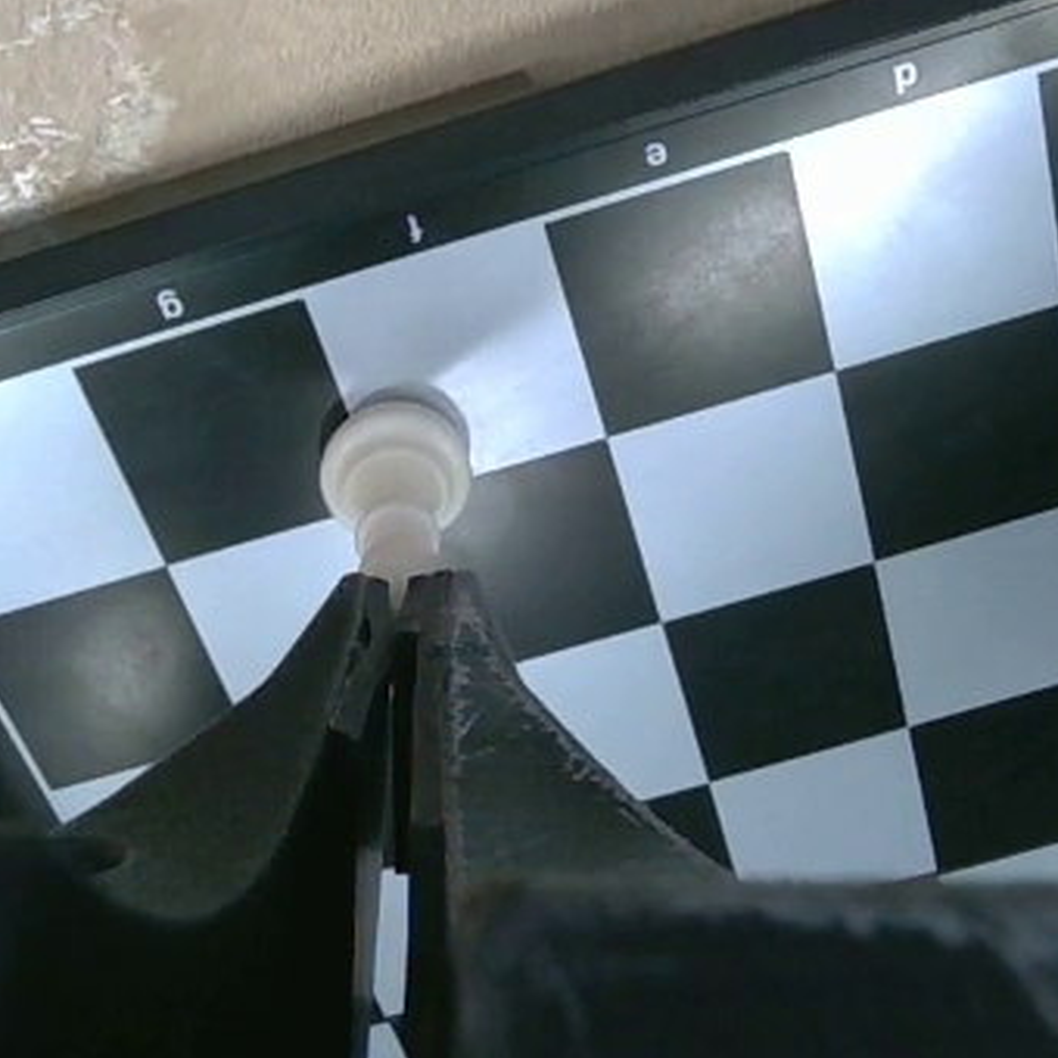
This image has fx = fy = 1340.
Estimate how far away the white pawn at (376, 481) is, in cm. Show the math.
Physical span: about 1.9 cm
Opposite edges: (325, 457), (454, 518)
Apparent span = sqrt((454 - 325)^2 + (518 - 457)^2) = 143 px
Depth = focal length * physical span / apparent span = 1340 * 1.9 / 143 = 17.8 cm
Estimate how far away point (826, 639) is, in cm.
19.7
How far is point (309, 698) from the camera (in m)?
0.10
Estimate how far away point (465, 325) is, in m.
0.17
